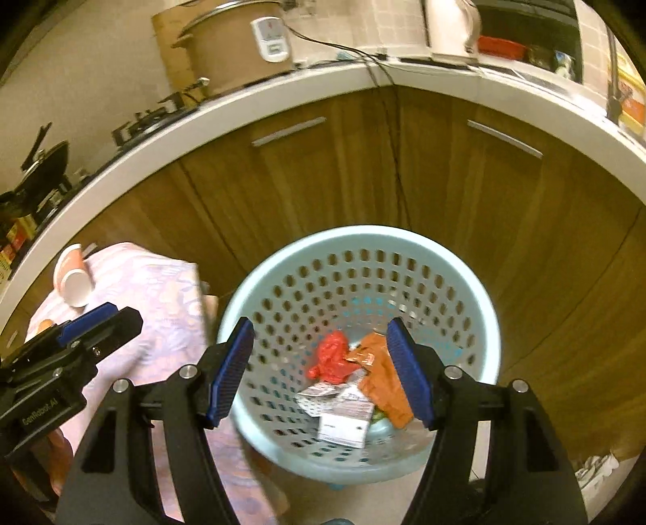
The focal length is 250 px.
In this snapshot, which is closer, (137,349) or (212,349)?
(212,349)

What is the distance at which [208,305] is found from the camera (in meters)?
0.244

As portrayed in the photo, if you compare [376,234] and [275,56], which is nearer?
[376,234]

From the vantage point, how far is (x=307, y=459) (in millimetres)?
143

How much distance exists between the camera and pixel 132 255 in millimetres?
275

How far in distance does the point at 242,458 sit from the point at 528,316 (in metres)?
0.538

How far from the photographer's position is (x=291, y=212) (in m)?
0.520

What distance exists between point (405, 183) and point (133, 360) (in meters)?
0.610

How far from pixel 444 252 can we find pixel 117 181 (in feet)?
1.567

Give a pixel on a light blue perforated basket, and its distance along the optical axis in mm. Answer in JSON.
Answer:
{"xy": [464, 291], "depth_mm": 219}

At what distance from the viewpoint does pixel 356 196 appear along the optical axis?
1.880ft

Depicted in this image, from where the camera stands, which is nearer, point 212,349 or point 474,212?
point 212,349

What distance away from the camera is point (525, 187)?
278 millimetres

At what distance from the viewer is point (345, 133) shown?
45.0 centimetres

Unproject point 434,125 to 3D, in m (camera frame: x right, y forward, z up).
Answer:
(0.213, 0.386, 0.259)

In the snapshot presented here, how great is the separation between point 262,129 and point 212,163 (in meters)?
0.103

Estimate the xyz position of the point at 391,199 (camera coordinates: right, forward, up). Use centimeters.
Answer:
(17.7, 60.1, 16.0)

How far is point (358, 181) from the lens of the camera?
0.547 meters

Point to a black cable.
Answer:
[398, 162]
